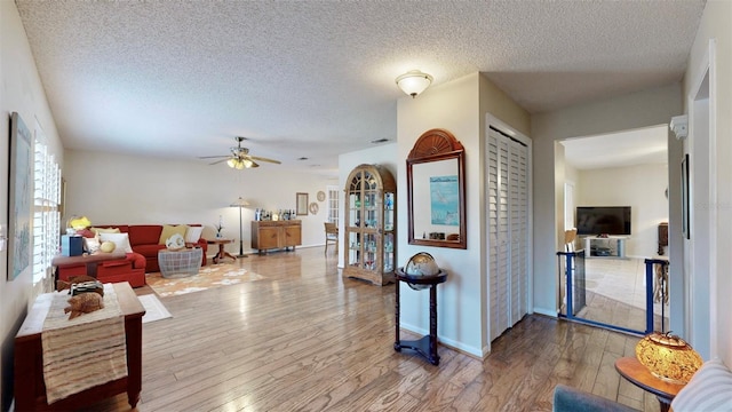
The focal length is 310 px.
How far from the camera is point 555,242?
368cm

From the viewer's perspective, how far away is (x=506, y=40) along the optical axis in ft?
7.13

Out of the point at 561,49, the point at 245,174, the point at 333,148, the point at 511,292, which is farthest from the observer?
the point at 245,174

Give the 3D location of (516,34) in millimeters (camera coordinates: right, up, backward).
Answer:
(1015, 1154, -2098)

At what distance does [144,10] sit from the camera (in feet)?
6.05

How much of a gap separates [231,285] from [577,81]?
5.32 metres

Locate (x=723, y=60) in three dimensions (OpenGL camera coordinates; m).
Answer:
(1.70, 0.69, -1.48)

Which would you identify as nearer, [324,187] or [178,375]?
[178,375]

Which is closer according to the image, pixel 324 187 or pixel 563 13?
pixel 563 13

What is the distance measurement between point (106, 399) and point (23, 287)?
3.32ft

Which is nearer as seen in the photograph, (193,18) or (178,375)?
(193,18)

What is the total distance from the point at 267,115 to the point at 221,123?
31.3 inches

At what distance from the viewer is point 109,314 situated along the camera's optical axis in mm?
1941

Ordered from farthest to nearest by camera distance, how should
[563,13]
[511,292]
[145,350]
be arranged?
[511,292], [145,350], [563,13]

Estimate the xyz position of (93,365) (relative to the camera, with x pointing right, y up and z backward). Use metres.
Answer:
(-1.60, -0.94, -1.82)

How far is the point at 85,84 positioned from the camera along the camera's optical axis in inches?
115

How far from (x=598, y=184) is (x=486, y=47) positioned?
8552mm

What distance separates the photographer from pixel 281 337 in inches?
122

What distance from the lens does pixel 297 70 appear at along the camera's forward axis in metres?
2.64

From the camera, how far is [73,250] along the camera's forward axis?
4168 mm

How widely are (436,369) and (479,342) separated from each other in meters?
0.47

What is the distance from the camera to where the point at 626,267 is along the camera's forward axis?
6.90m

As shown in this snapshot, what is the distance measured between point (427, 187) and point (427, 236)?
48 centimetres
